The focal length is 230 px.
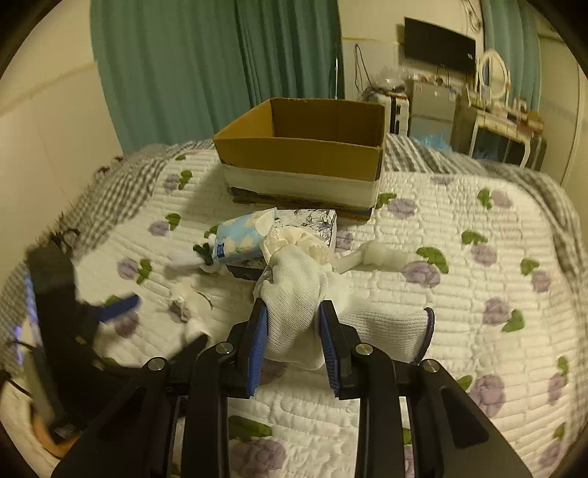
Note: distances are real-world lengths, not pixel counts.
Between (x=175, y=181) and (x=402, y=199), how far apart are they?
16.29 inches

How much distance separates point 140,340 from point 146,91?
1.183 m

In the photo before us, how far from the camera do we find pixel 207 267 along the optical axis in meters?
0.275

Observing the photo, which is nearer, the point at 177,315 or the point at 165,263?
the point at 177,315

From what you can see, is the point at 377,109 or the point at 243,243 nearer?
the point at 243,243

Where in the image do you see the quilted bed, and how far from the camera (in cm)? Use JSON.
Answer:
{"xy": [459, 279], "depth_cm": 21.5}

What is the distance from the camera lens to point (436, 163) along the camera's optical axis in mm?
362

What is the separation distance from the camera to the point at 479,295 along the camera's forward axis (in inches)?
7.69

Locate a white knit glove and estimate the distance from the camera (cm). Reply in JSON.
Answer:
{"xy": [294, 294], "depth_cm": 11.4}

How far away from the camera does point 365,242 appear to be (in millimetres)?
262

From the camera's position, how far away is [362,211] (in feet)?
0.928

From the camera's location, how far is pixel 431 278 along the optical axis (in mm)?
224

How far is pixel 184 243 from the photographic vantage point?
12.91 inches

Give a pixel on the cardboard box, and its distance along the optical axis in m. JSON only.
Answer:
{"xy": [299, 147], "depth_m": 0.236}

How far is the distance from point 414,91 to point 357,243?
1690 millimetres

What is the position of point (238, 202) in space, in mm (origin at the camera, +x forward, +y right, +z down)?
(351, -88, -70)

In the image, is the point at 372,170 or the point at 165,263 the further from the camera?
the point at 165,263

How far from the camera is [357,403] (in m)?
0.158

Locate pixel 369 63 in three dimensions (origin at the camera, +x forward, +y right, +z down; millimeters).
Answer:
(1401, 655, -1590)

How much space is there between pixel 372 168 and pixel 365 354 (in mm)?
207
